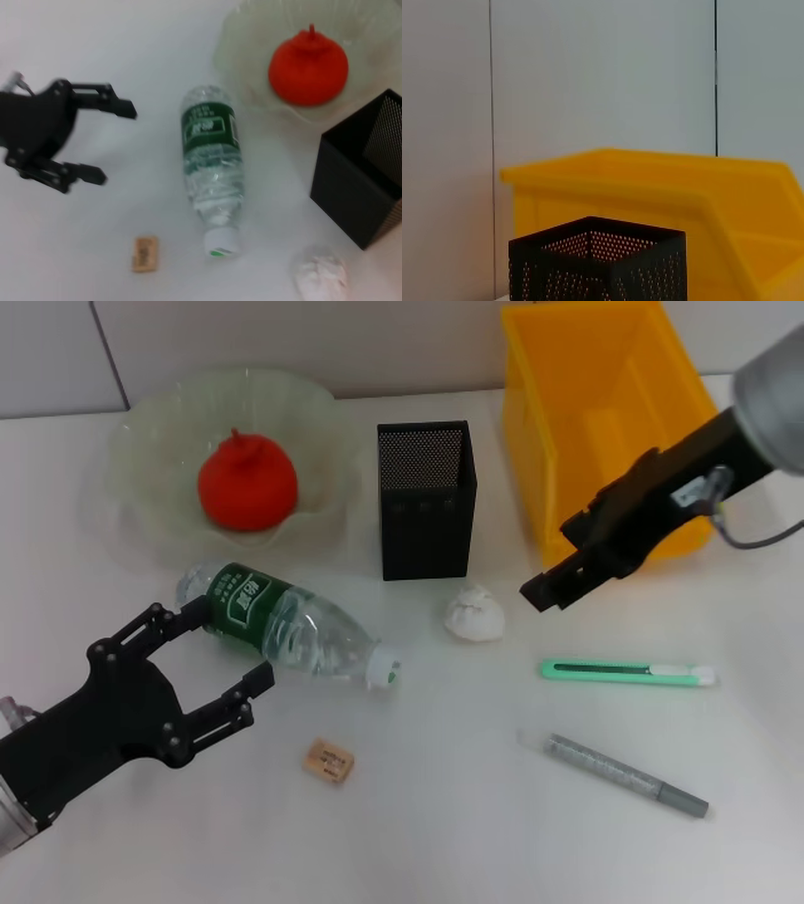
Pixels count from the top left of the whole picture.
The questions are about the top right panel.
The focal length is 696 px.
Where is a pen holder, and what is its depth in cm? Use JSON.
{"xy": [597, 287], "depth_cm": 33.9}
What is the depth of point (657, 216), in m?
0.469
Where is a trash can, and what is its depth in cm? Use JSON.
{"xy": [705, 224], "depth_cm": 44.6}
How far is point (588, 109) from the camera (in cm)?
71.5
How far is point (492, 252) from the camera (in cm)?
61.2
